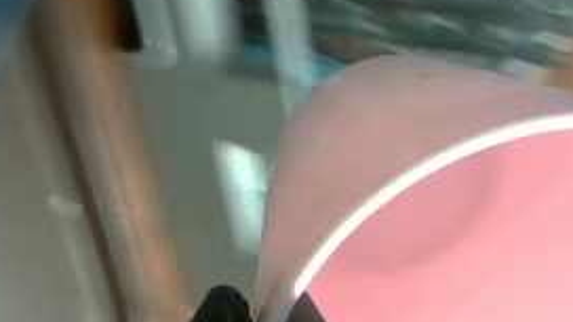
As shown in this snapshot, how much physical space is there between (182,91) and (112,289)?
0.11m

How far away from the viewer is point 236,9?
0.25 meters

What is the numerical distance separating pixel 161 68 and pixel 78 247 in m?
0.09

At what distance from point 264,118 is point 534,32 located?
307mm

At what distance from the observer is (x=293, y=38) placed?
0.24m

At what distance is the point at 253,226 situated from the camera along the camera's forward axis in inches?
11.95

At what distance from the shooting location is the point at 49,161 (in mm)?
286

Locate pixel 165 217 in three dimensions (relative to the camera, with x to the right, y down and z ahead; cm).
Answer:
(-6.0, 2.7, 33.8)

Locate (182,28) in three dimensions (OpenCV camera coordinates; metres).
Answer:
(-0.041, -0.052, 0.261)

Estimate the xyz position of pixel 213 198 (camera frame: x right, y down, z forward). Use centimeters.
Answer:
(-3.2, 1.6, 30.4)

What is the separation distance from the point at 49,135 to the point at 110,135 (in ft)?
0.11

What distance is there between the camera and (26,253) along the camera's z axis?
0.29 m

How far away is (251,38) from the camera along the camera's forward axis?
0.833 ft

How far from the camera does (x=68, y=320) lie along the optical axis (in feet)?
1.03

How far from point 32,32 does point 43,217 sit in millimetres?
80

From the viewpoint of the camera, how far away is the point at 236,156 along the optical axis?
11.22 inches

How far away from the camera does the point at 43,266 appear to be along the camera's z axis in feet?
0.97
